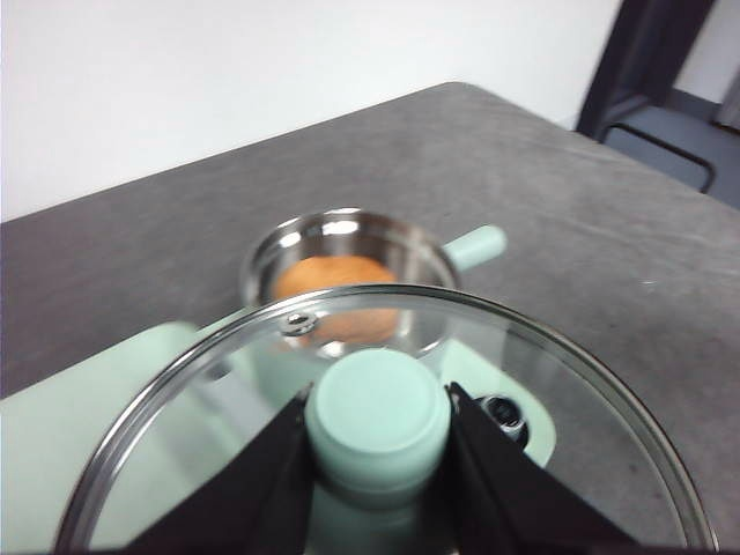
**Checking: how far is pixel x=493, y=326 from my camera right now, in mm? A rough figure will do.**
181

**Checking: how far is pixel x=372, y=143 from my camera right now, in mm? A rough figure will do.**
806

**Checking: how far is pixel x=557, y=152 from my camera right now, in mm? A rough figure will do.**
857

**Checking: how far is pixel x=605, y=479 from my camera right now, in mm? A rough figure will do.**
146

